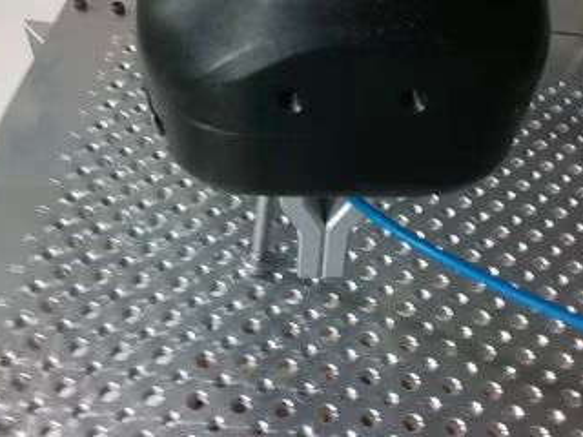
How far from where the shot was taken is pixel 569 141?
1.274ft

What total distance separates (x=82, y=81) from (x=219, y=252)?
16.8cm

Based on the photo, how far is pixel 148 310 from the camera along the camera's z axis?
0.278m

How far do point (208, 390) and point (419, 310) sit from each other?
0.118 metres

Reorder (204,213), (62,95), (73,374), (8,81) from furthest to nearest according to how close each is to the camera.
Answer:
(8,81)
(62,95)
(204,213)
(73,374)

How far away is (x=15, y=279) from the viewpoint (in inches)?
11.06

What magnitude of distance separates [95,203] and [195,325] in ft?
0.321

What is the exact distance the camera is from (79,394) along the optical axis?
249 millimetres

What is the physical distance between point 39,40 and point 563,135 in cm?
39.1

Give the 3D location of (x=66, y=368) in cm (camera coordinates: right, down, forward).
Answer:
(-10.5, 7.0, 25.6)

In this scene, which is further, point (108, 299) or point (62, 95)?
point (62, 95)

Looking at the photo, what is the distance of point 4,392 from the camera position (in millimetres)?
246

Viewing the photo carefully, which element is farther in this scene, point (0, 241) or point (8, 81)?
point (8, 81)

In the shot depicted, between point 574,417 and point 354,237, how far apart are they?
5.57 inches

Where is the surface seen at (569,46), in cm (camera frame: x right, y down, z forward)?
(22.5, -13.9, 45.9)

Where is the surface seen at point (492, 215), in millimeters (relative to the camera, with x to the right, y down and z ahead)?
(122, -2, 340)

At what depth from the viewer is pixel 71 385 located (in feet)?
0.825

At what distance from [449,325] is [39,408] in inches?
7.98

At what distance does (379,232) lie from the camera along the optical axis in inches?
12.77

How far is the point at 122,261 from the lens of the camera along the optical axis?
29.5 centimetres

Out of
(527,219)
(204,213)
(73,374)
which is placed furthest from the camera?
(527,219)

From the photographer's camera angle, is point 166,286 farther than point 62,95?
No

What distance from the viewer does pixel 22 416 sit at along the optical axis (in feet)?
0.790
